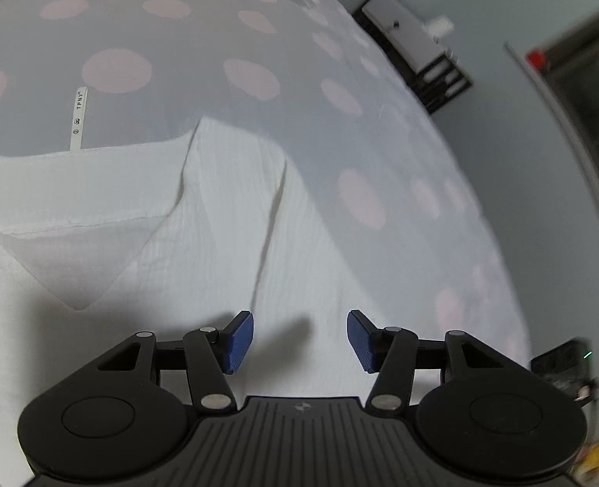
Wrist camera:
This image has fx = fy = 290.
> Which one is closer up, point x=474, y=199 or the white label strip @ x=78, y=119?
the white label strip @ x=78, y=119
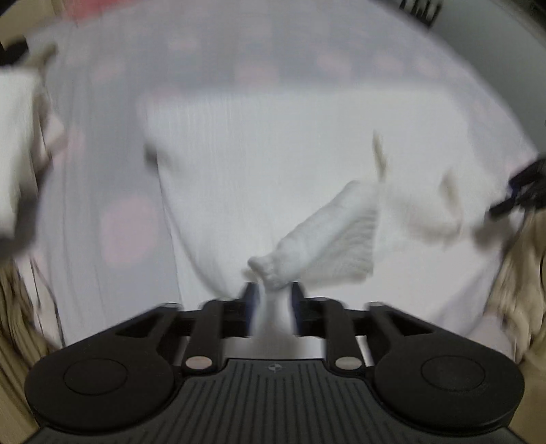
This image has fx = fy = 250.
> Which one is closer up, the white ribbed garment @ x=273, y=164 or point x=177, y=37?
the white ribbed garment @ x=273, y=164
